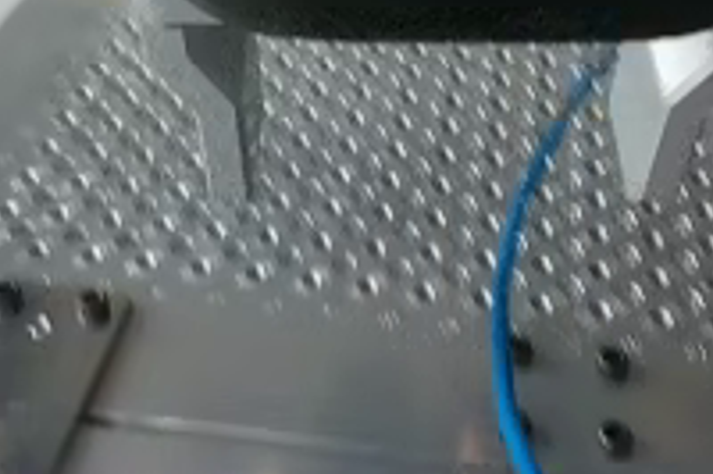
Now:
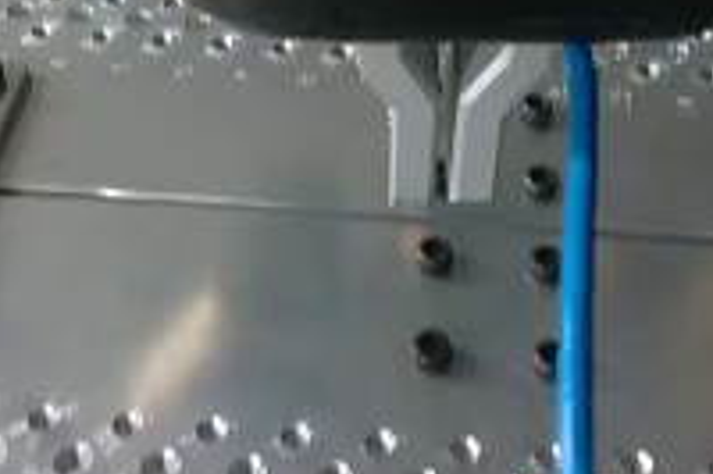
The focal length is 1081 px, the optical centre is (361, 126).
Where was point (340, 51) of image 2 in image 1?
[423, 291]
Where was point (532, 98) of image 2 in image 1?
[608, 350]
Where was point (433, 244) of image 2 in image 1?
out of view
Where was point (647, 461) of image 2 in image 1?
out of view
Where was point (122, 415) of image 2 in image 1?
out of view
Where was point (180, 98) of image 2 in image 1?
[269, 333]
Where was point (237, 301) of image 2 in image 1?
out of view
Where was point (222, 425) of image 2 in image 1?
out of view
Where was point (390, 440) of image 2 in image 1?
out of view
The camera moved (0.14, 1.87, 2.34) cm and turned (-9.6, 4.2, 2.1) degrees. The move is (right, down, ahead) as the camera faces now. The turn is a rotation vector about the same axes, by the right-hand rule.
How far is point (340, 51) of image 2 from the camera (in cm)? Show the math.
In image 1: (423, 291)
Lens distortion: small
Corrected for the turn = (423, 291) rotated by (9.6, -4.2, -2.1) degrees = (346, 108)
Shift in y = 108 − 51 = 57 px
Pixels from centre = 108 − 126 = -18 px
Depth = (focal length × move down − pixels from centre × move ahead) / shift = (1081 × 1.87 − (-18) × 2.34) / 57 = (2021.47 − (-42.12)) / 57 = 2063.59 / 57 = 36.2 cm
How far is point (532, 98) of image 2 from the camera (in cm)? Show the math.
In image 1: (608, 350)
Lens distortion: small
Corrected for the turn = (608, 350) rotated by (9.6, -4.2, -2.1) degrees = (526, 157)
Shift in y = 157 − 98 = 59 px
Pixels from centre = 157 − 126 = 31 px
Depth = (focal length × move down − pixels from centre × move ahead) / shift = (1081 × 1.87 − 31 × 2.34) / 59 = (2021.47 − 72.54) / 59 = 1948.93 / 59 = 33.0 cm
